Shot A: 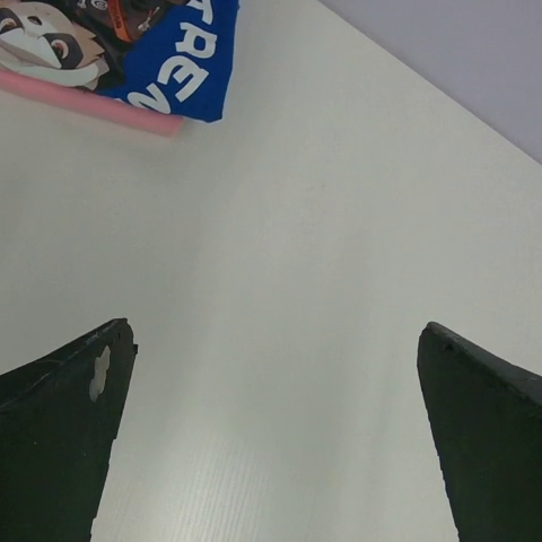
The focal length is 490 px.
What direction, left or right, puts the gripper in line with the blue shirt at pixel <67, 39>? left
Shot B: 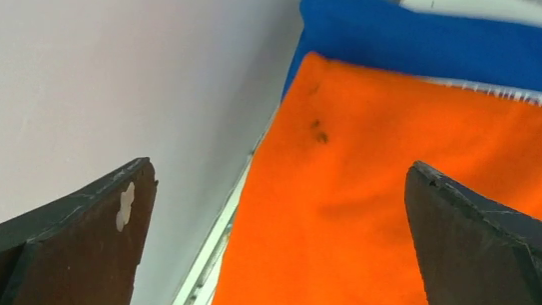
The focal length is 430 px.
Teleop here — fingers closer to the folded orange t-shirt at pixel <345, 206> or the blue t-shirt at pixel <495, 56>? the folded orange t-shirt
